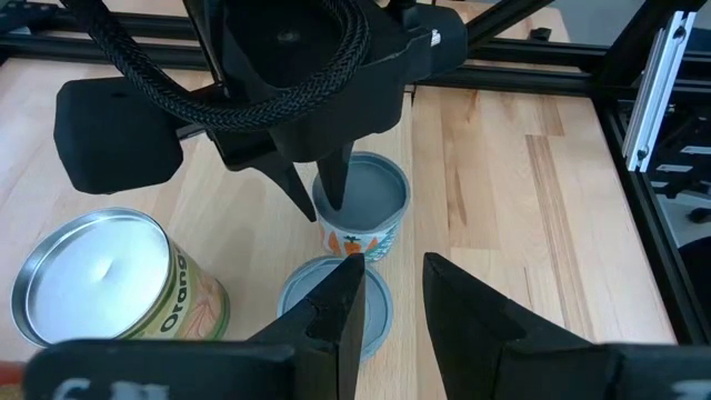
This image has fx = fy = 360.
**How far the fingers are from the grey-topped can at pixel [374, 202]? In centimetres, please. Tell me briefly.**
The separation between the fingertips and the grey-topped can at pixel [374, 202] measures 13.6 cm.

